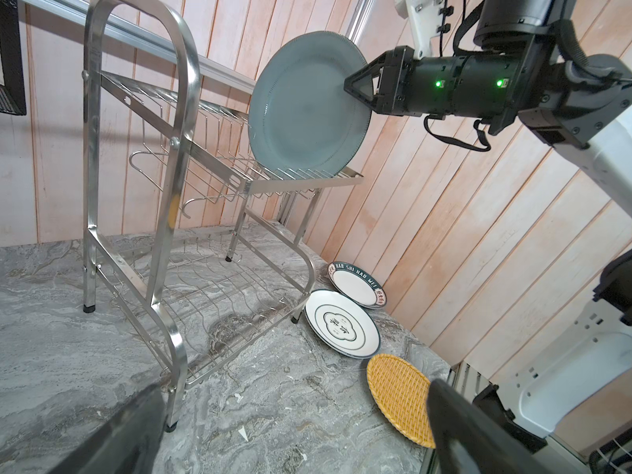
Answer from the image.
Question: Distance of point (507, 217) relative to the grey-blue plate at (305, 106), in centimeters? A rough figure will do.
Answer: 57

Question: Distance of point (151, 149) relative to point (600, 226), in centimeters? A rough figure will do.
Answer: 98

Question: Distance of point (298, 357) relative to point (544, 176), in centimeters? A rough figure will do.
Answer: 67

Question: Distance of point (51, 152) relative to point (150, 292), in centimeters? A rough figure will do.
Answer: 38

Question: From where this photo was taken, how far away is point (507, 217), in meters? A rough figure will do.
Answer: 0.70

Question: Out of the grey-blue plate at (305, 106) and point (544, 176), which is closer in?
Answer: grey-blue plate at (305, 106)

